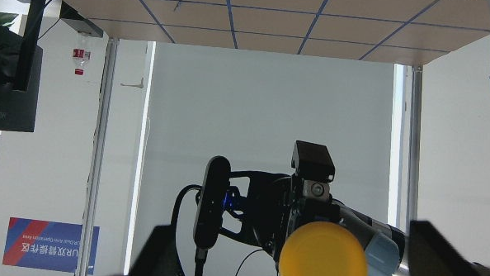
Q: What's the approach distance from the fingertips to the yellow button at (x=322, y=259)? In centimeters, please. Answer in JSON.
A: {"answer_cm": 2.7}
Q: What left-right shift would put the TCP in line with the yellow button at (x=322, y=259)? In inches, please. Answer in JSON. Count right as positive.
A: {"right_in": 0.7}
